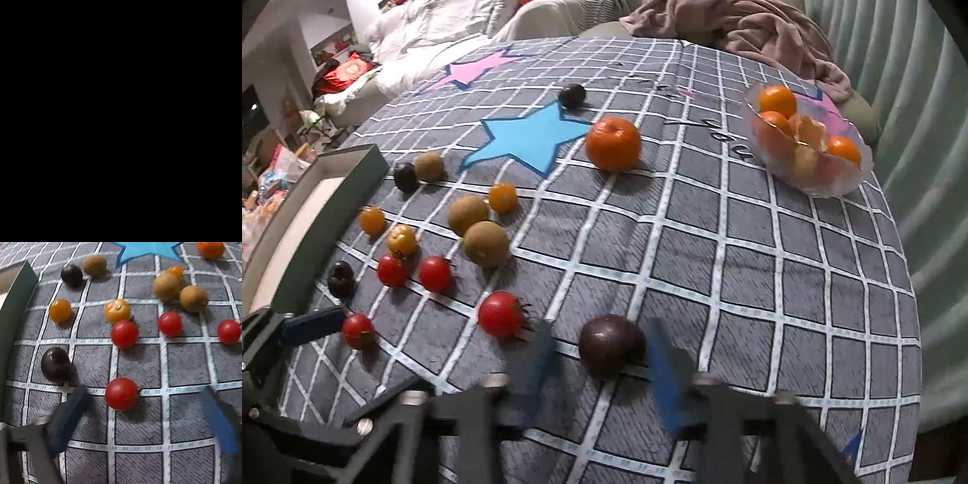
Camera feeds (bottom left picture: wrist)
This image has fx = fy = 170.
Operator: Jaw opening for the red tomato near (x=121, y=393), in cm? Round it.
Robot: 2 cm
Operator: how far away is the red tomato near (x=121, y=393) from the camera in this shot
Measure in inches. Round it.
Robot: 4 in
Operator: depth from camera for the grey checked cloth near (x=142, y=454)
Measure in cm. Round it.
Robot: 10 cm
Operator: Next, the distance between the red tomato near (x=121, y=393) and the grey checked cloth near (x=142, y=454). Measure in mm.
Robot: 48 mm
